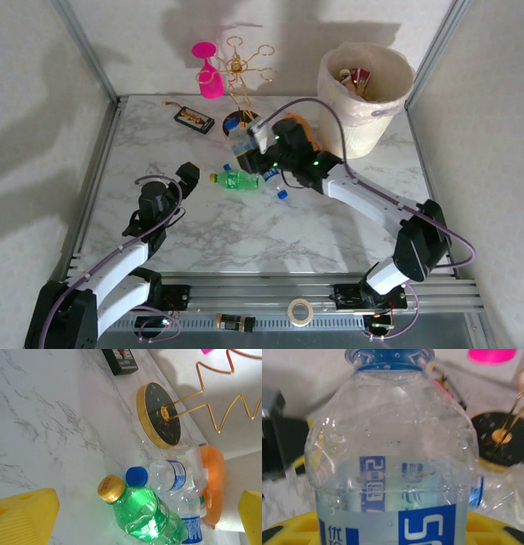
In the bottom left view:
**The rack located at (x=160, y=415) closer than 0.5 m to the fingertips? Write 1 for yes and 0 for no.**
1

